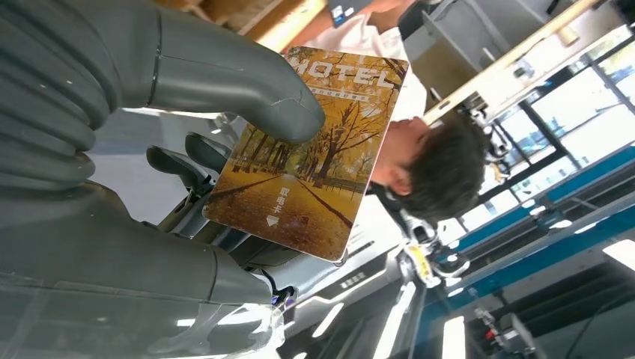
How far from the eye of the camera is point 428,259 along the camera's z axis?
2127mm

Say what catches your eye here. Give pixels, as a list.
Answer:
- golden room key card [300,172]

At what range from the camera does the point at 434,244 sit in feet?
6.683
